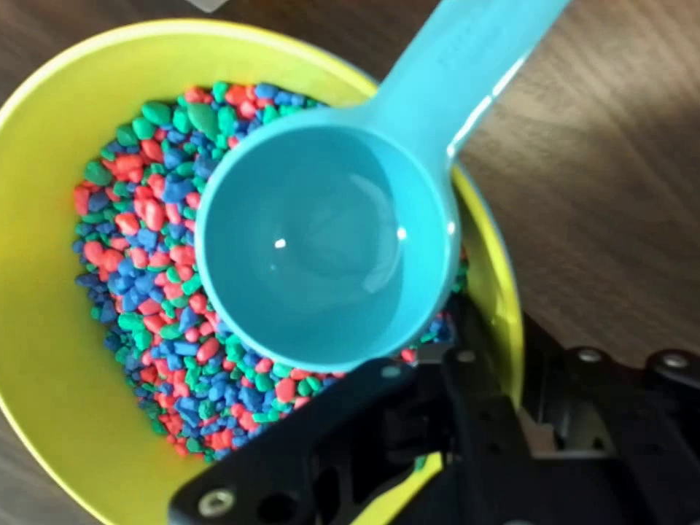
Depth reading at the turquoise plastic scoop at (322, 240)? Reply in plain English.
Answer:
Roughly 0.16 m.
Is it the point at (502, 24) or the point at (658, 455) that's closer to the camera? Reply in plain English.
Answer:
The point at (658, 455) is closer.
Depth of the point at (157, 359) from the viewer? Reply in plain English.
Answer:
Estimated at 0.20 m.
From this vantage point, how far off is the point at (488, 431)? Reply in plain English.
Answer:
It's about 0.09 m away.
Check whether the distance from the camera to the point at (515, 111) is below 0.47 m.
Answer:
Yes.
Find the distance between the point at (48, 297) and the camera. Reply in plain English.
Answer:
The depth is 0.19 m.
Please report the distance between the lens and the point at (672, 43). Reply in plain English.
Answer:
That's 0.21 m.
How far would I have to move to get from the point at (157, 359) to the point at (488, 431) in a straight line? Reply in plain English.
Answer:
Somewhere around 0.14 m.
